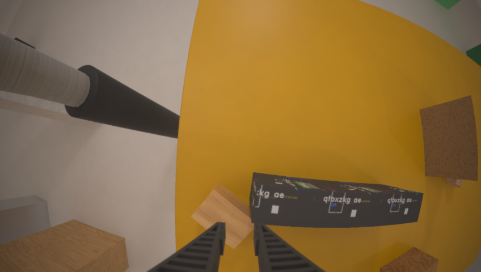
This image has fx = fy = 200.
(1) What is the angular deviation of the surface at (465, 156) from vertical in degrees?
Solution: Approx. 0 deg.
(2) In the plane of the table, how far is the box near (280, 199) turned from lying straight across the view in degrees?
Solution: Approx. 8 deg.
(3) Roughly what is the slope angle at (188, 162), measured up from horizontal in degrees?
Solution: Approx. 0 deg.
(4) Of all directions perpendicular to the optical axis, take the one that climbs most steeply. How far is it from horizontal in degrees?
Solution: Approx. 5 deg.
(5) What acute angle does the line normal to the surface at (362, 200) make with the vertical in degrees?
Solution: Approx. 0 deg.
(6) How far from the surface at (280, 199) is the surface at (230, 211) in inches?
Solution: Approx. 2.6 inches.
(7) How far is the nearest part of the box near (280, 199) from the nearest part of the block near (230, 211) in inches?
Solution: Approx. 0.3 inches.
